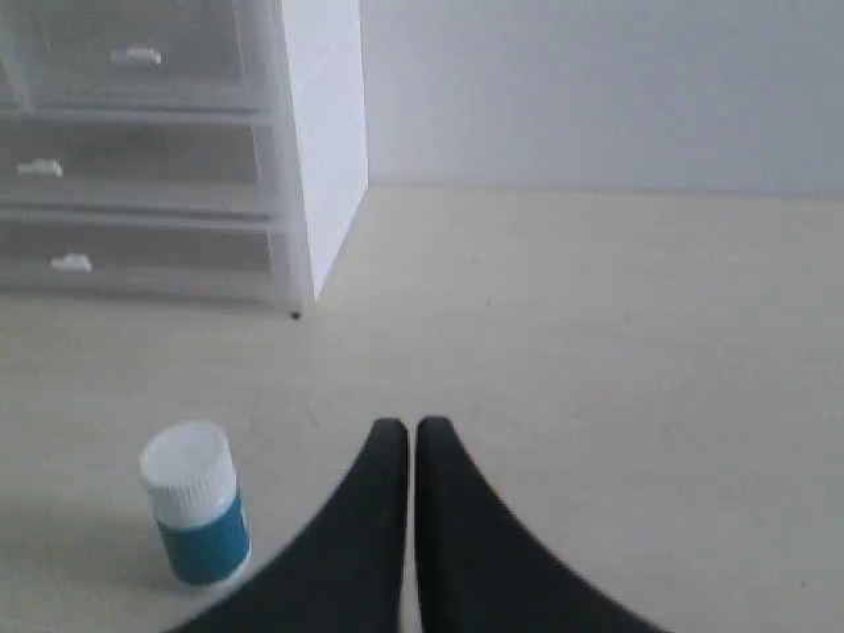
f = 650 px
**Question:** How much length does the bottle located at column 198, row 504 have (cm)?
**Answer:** 7.7 centimetres.

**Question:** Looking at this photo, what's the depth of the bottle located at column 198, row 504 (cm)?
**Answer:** 27.3 centimetres.

